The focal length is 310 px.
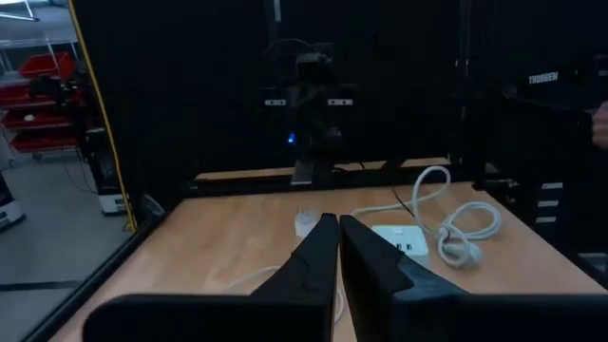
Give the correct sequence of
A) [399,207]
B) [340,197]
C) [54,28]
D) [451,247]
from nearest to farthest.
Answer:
[451,247]
[399,207]
[340,197]
[54,28]

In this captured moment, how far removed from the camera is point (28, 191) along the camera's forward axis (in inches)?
135.03

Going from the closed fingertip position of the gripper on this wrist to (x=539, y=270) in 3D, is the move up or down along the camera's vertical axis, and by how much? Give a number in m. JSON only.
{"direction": "down", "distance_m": 0.120}

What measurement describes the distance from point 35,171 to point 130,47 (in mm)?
4016

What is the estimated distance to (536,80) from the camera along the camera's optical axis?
69.1 cm

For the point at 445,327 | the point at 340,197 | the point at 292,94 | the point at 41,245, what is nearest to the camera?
the point at 445,327

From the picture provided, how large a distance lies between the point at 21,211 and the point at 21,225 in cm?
27.6

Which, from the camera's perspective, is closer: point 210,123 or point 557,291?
point 557,291

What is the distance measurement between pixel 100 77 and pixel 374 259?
1622mm

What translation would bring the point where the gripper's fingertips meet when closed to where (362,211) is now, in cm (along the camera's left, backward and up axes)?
(-10.7, -53.4, -5.8)

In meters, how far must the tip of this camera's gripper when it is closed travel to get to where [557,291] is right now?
0.453

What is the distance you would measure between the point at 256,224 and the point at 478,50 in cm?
66.8

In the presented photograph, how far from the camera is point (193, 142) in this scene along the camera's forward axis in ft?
4.347

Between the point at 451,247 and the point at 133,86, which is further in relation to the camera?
the point at 133,86

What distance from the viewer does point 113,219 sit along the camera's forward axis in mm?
2632

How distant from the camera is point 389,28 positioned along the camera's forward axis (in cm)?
98.2

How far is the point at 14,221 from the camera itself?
2.739 meters

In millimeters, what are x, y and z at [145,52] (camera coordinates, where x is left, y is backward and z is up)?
(658, -1253, 499)

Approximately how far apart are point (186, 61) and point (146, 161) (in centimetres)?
50.5

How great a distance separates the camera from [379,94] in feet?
3.411

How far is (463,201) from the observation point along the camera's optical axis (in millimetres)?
650

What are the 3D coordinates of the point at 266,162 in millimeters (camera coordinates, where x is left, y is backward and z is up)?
(163, -1268, 47)

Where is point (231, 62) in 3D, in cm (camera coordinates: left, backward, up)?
(28.8, -118.3, 43.2)

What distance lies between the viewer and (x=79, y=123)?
2.511m

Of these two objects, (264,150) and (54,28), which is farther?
(54,28)

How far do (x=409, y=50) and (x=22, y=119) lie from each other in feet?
15.971

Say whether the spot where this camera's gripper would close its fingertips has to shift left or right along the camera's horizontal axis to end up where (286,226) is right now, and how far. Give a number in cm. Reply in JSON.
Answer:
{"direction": "left", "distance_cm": 5.0}
